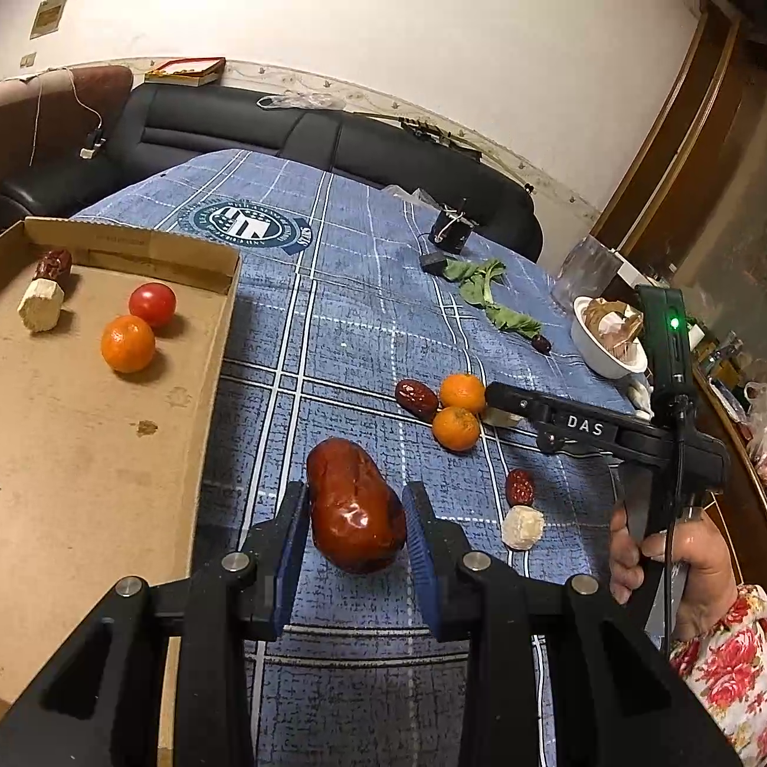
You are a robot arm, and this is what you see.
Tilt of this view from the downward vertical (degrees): 50
